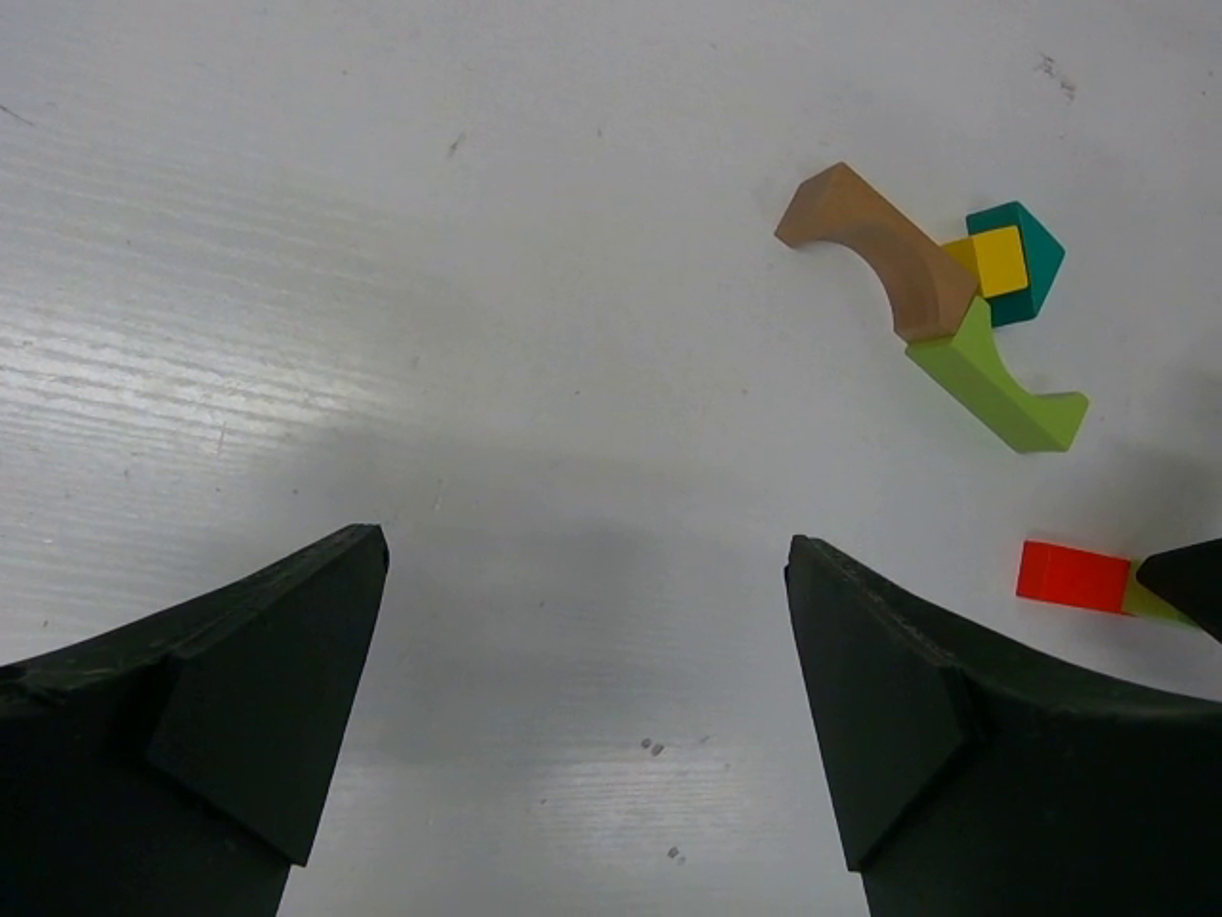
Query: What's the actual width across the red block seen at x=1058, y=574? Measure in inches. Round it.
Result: Somewhere near 1in.
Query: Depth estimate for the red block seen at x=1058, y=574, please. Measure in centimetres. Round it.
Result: Depth: 32cm.
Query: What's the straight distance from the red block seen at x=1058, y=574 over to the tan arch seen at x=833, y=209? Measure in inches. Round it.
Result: The distance is about 7in.
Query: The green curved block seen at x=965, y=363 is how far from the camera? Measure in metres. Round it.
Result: It's 0.29m away.
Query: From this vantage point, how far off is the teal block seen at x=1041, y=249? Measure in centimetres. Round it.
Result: Approximately 30cm.
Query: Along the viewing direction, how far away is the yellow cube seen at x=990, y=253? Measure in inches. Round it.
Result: Somewhere near 11in.
